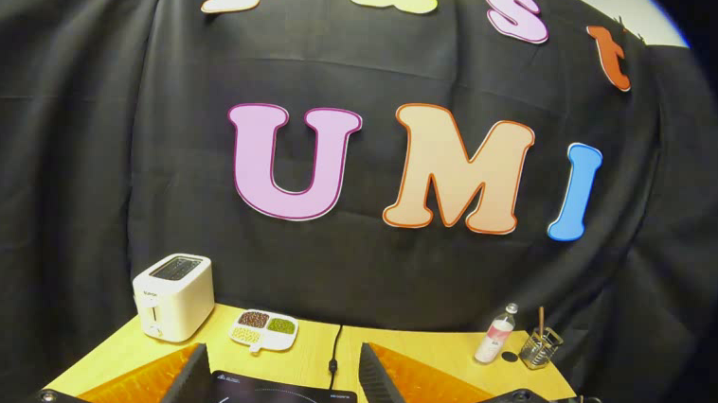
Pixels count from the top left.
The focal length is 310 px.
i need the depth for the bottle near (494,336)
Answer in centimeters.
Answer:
56.7
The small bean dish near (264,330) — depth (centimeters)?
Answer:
61.0
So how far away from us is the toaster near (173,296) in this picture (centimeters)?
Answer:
46.7
